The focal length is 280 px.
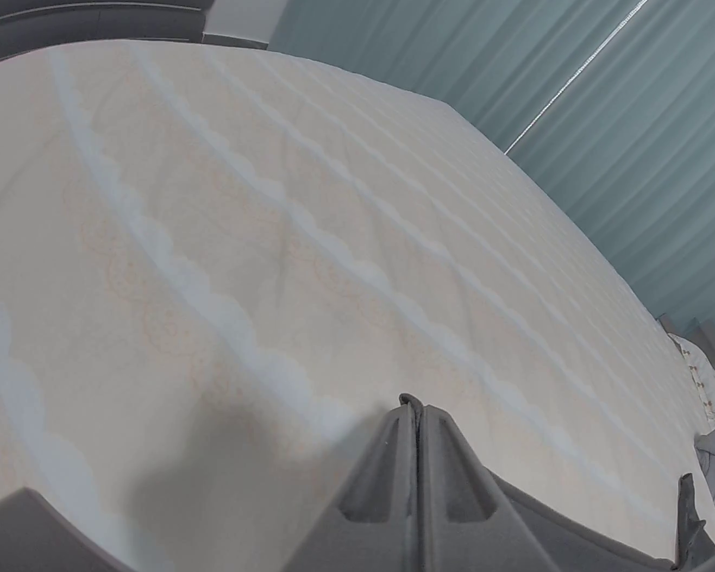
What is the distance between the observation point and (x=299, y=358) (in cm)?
11.6

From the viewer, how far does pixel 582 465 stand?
0.464ft

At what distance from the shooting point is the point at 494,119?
1102 millimetres

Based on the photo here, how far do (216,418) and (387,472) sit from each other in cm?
5.9

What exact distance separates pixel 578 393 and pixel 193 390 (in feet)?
0.892

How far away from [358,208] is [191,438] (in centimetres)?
16.7

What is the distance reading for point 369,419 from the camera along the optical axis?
11.2cm

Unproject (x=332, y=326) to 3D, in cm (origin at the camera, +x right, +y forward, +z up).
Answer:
(-1.2, 13.2, -1.9)

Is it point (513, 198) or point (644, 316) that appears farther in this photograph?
point (644, 316)

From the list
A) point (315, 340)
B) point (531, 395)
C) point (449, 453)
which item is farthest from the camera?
point (531, 395)

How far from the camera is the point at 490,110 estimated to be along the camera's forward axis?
109.1 centimetres

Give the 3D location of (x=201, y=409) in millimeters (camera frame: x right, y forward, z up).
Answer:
(-54, 88, -41)

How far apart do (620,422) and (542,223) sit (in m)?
0.422

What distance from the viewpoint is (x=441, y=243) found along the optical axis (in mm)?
225

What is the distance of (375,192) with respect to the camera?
0.227 m

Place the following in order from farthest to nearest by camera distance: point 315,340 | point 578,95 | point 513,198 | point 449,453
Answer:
point 578,95 → point 513,198 → point 315,340 → point 449,453

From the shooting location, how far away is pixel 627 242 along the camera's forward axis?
0.983m

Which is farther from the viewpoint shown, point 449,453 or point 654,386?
point 654,386

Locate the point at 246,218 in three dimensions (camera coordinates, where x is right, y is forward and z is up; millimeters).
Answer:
(-60, 147, 35)

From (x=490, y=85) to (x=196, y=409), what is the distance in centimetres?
151.3

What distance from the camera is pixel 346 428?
10.6 cm

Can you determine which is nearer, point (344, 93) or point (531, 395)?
point (531, 395)

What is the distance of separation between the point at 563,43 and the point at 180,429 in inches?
62.17
